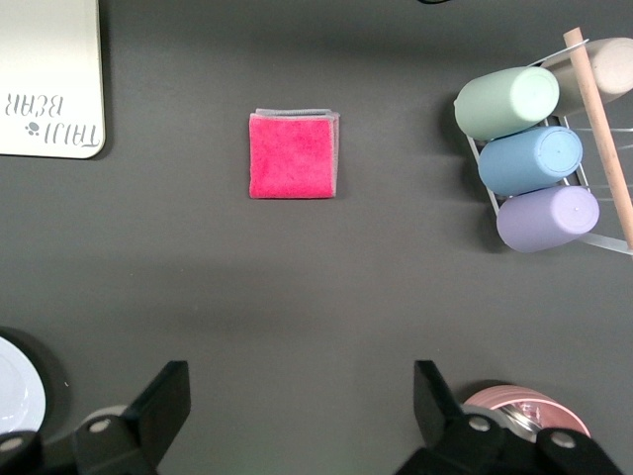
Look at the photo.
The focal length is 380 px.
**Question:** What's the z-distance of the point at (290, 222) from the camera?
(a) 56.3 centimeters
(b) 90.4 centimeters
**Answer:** (a)

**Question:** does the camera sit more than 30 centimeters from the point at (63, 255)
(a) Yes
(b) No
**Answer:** (a)

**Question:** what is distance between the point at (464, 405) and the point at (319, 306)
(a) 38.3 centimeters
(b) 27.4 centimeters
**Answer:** (b)

